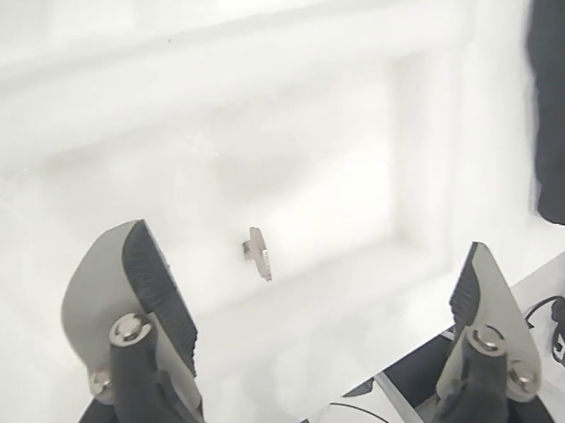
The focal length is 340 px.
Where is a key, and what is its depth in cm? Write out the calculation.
Pixel: (258, 256)
Edge pixels: (250, 227), (260, 275)
Span in the image = sqrt((260 - 250)^2 + (275 - 227)^2) = 49 px
Real span: about 2.9 cm
Distance from the camera = focal length * real span / span in the image = 340 * 2.9 / 49 = 20.1 cm
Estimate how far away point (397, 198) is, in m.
0.24
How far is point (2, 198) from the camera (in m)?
0.14
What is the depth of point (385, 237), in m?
0.25
